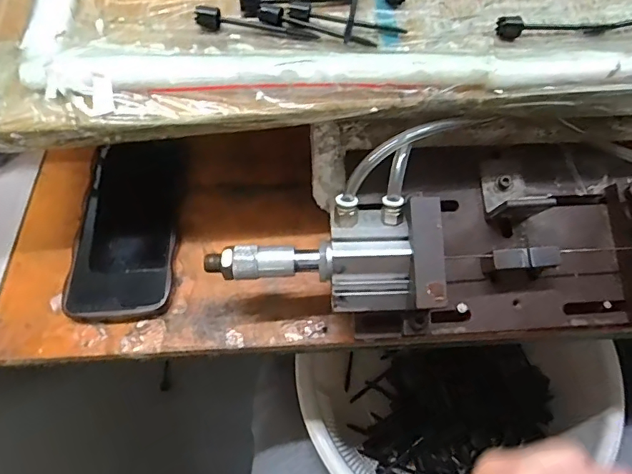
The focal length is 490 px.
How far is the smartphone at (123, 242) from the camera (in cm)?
41.2
